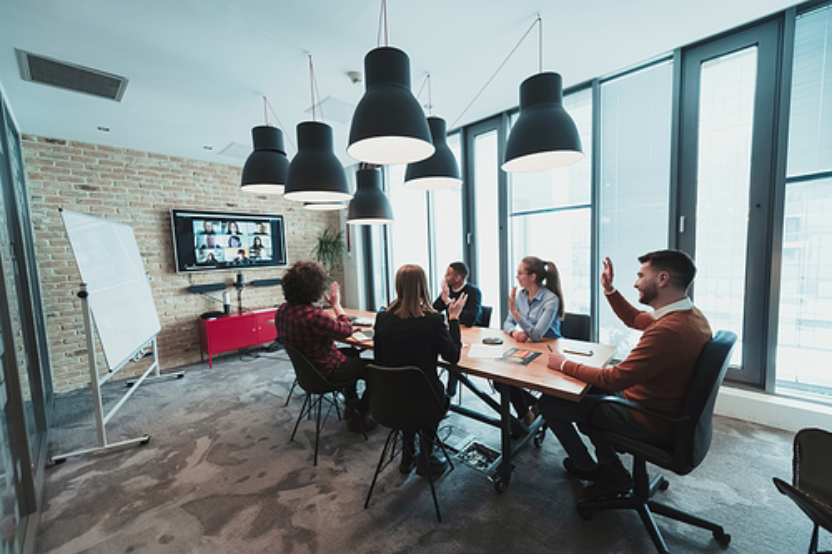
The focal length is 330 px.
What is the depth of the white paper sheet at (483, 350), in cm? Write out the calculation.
Endpoints: (468, 350), (503, 351)
Physical size ~ 24.6 cm
Size in pixels = sqrt((503 - 468)**2 + (351 - 350)**2) = 35 px
Depth = focal length * physical size / size in pixels = 330 * 24.6 / 35 = 231.9 cm
